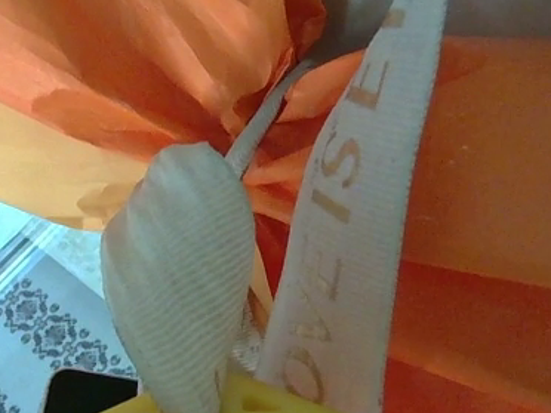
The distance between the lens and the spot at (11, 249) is 32.3 inches.
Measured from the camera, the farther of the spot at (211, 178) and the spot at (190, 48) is the spot at (190, 48).
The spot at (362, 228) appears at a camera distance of 3.6 inches.
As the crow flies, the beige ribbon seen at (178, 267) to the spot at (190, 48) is 2.2 inches.
